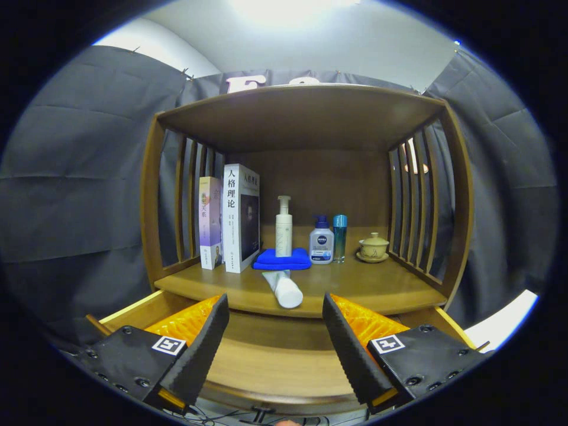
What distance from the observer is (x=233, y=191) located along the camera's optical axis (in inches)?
15.57

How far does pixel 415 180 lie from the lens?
1.292ft

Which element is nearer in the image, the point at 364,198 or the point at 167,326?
the point at 167,326

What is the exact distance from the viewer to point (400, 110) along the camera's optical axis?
0.277m

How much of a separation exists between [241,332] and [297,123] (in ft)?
1.681

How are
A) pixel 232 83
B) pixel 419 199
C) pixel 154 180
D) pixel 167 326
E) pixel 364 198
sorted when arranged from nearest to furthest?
pixel 167 326
pixel 154 180
pixel 419 199
pixel 364 198
pixel 232 83

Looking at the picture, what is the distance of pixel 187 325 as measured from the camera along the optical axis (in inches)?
3.37

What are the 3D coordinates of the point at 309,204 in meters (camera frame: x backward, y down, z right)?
(-0.583, -0.030, 0.078)

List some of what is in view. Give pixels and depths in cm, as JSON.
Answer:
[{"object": "white pump bottle", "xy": [283, 228], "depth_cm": 48.8}, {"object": "white tube", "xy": [286, 290], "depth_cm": 25.1}, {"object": "slim teal bottle", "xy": [339, 236], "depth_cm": 47.3}, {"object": "saucer", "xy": [373, 260], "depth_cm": 44.4}, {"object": "pulled-out wooden drawer", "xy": [274, 361], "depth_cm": 22.0}, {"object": "folded blue cloth", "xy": [283, 262], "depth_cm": 43.0}]

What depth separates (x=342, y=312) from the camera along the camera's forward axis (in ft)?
0.363

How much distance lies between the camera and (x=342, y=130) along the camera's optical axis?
1.358ft

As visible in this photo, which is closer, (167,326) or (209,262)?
(167,326)

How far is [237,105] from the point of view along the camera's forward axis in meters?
0.301

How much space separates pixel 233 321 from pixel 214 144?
1.714 ft

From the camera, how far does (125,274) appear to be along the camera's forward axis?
59.3cm

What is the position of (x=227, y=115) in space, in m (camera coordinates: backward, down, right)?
(-0.339, -0.230, -0.113)

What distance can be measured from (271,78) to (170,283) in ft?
5.178

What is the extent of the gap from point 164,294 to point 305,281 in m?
0.280
